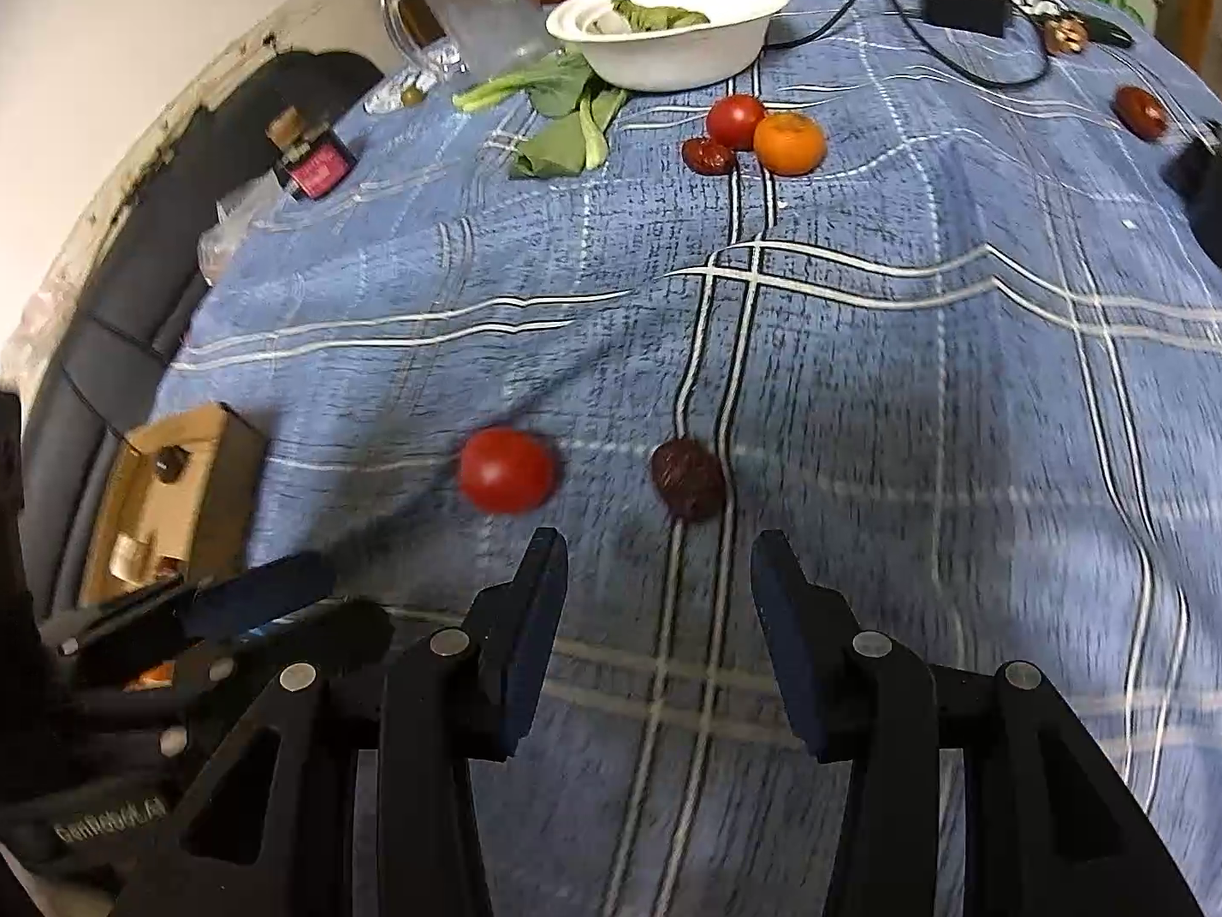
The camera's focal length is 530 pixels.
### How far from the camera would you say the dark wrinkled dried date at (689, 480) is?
Approximately 15.6cm.

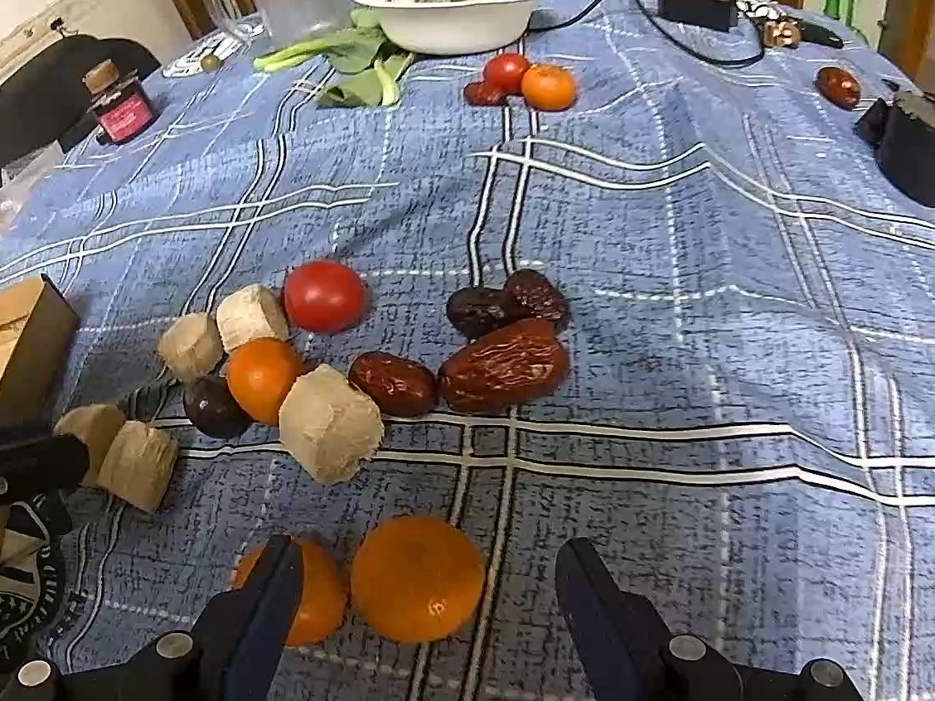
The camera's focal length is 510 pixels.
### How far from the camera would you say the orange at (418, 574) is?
Approximately 12.5cm.

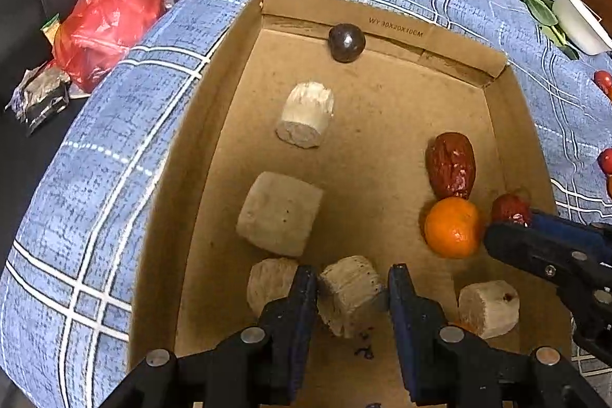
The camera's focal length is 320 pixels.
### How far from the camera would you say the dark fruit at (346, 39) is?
Approximately 20.2cm.

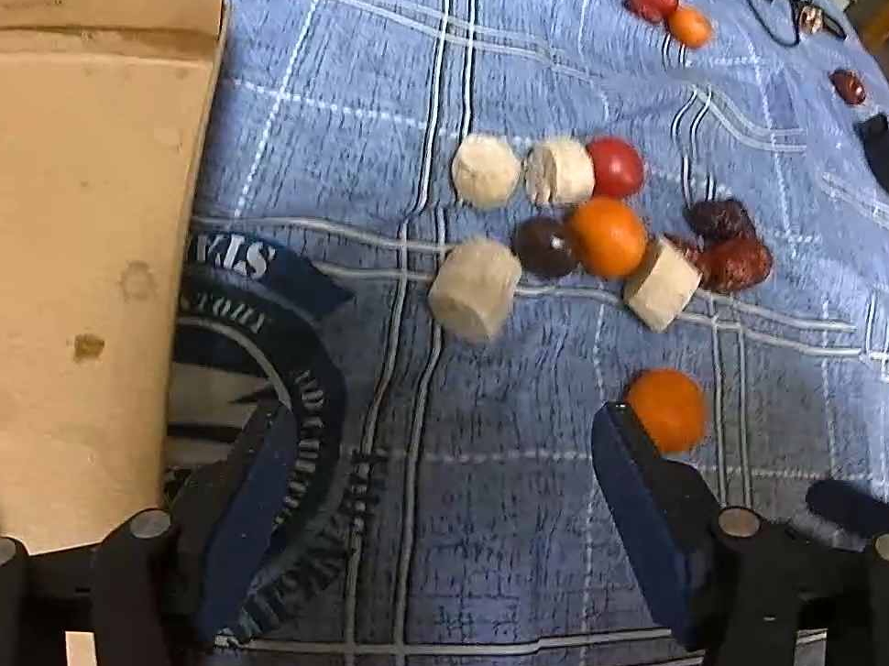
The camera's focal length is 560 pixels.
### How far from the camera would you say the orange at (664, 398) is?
Approximately 19.5cm.

